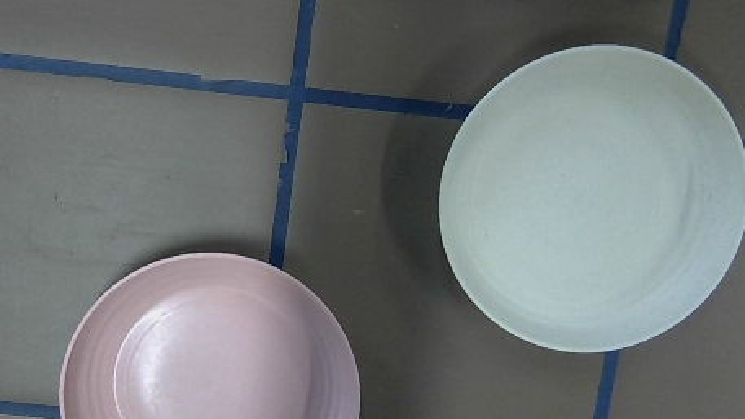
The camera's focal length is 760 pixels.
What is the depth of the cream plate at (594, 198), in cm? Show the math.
Actual size ≈ 20.0 cm
Opposite edges: (452, 270), (735, 128)
Apparent size = √((735 - 452)² + (270 - 128)²) = 317 px
Depth = focal length × actual size / apparent size = 760 × 20.0 / 317 = 47.9 cm
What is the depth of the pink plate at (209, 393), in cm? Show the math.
Actual size ≈ 20.2 cm
Opposite edges: (59, 396), (359, 396)
Apparent size = 359 - 59 = 300 px
Depth = focal length × actual size / apparent size = 760 × 20.2 / 300 = 51.2 cm
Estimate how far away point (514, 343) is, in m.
0.530
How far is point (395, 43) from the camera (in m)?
0.500
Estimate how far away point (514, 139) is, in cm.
50.1
